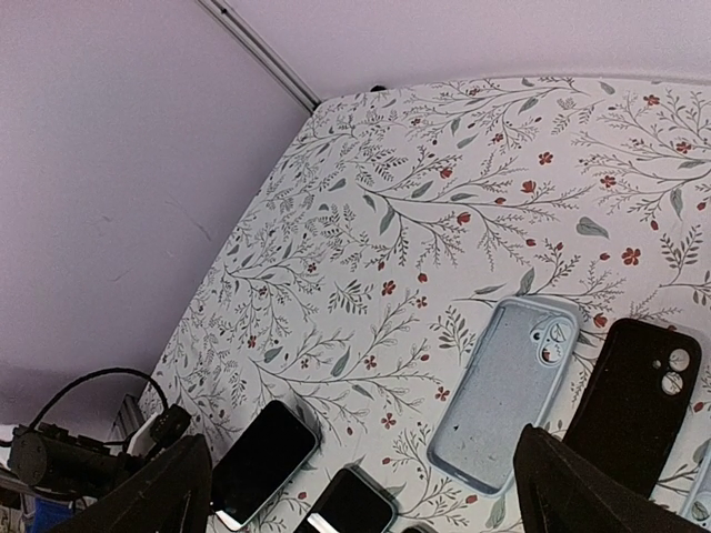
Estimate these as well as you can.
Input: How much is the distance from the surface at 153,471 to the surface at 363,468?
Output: 0.270 m
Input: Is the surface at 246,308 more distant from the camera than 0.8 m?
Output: No
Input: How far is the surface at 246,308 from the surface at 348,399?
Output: 0.241 m
